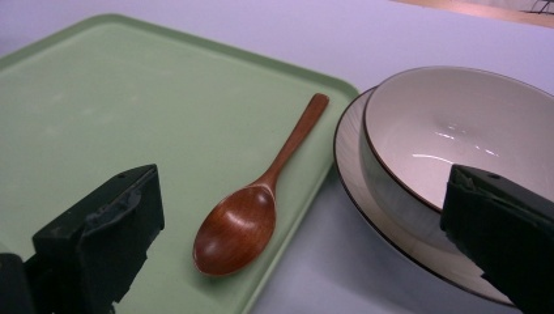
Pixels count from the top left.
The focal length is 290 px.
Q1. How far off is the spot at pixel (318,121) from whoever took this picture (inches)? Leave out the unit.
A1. 9.9

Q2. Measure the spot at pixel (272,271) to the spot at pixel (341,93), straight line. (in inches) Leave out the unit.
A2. 7.0

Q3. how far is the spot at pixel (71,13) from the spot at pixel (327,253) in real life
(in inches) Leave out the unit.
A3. 19.2

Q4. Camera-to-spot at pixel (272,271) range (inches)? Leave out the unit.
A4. 6.5

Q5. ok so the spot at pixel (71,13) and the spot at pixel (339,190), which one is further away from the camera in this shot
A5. spot at pixel (71,13)

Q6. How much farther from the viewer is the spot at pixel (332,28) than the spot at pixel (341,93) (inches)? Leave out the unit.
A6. 3.7

